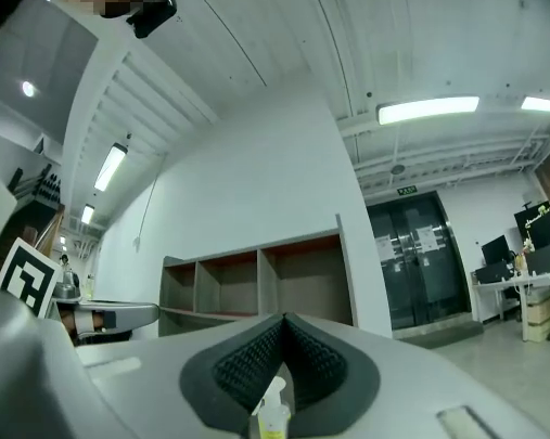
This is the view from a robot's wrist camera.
camera depth of the spot at column 195, row 191 ... 1.093 metres
camera depth of the spot at column 319, row 331 ... 0.076 metres
camera depth of the spot at column 255, row 218 ... 0.728 metres
